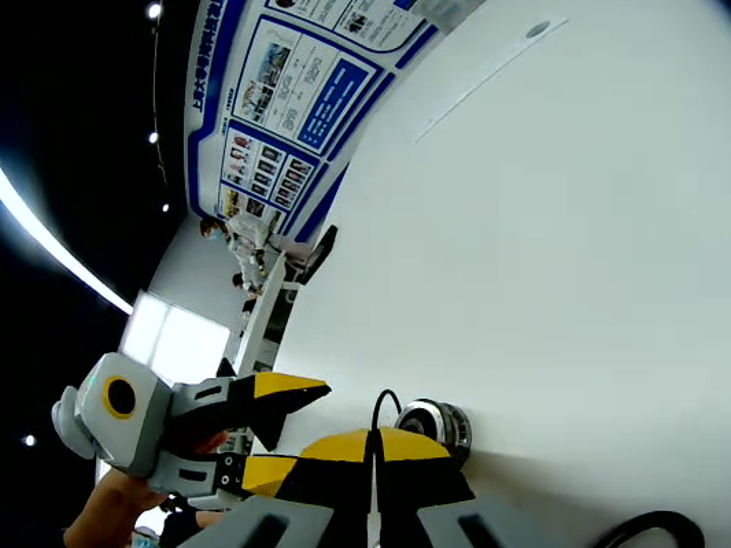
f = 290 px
(1) Along the viewing direction, how far away is the spot at pixel 475,69 in cm?
Solution: 31.9 centimeters
(2) So how far is the spot at pixel 418,352 from the spot at pixel 428,282 in cm?
Solution: 5.4 centimeters
(3) how far is the spot at pixel 216,147 from the spot at pixel 600,444 in real life
(Unit: cm)
Solution: 351.3 centimeters
(4) Find the distance between the spot at pixel 497,67 and the camera. (Unit: cm)
Solution: 25.7 centimeters
